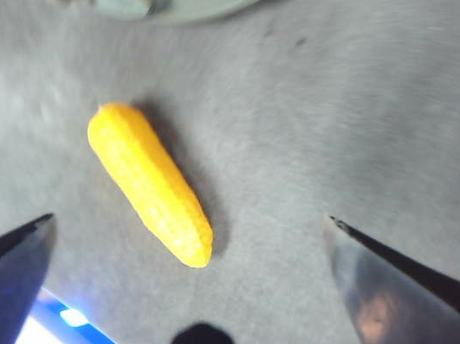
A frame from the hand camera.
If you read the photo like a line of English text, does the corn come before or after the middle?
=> Before.
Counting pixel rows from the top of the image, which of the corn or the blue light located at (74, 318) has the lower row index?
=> The corn.
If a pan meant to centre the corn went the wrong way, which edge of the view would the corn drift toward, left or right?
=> Left.
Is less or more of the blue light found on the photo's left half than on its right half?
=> More.
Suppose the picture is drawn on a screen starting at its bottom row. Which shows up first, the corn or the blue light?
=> The blue light.
